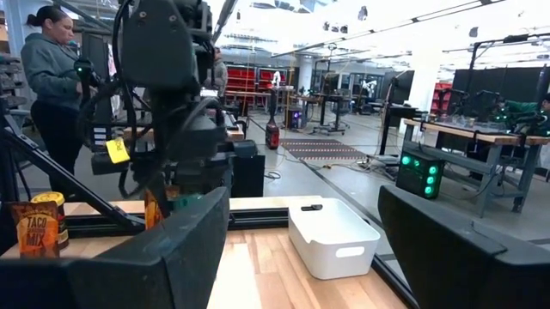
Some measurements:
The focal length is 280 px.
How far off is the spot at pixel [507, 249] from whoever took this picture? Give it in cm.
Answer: Roughly 6.1 centimeters.
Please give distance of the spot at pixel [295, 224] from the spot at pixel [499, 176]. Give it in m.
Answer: I get 3.733 meters.
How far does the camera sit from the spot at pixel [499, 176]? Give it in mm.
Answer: Maybe 3261 millimeters.
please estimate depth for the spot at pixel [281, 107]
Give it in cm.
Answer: That's 578.1 centimeters.
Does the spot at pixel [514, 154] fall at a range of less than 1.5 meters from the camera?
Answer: no
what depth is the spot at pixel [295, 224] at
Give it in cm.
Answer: It's 61.1 centimeters away.
